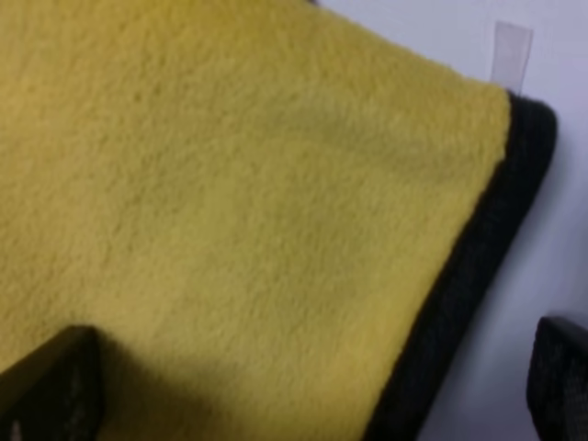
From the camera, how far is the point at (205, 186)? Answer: Depth: 103 millimetres.
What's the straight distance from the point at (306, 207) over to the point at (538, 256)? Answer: The distance is about 52 millimetres.
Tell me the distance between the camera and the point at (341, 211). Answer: I'd estimate 104 millimetres.
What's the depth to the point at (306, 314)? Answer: Depth: 109 millimetres.
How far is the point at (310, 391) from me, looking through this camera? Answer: Approximately 112 millimetres.
